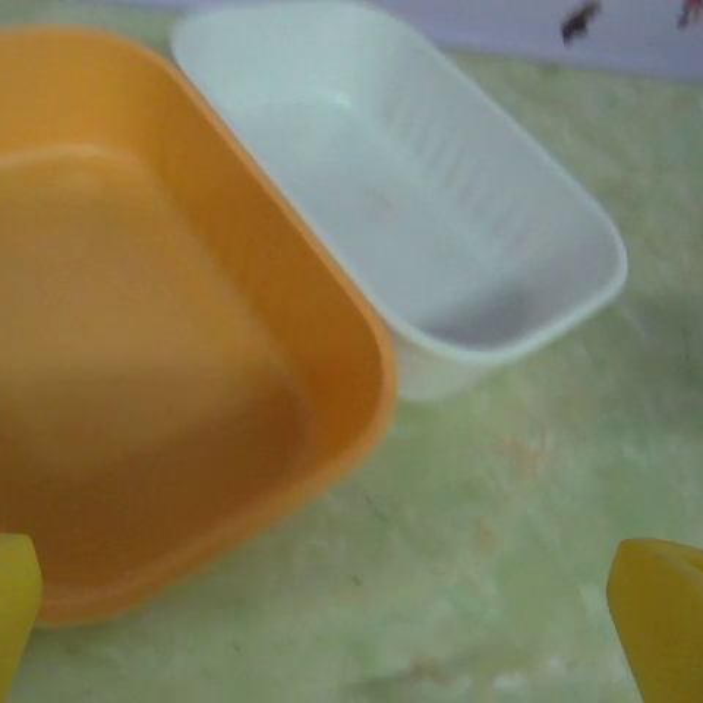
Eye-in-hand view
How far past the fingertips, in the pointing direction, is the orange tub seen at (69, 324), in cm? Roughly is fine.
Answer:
Roughly 16 cm.
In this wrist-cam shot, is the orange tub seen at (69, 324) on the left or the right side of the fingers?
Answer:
Left, judging by the image.
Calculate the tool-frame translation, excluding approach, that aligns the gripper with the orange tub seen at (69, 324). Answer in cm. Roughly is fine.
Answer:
Move 11 cm left and 4 cm down.
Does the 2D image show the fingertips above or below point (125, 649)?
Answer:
In the 2D image, the fingertips are above point (125, 649).
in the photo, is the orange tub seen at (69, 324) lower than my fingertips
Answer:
No.
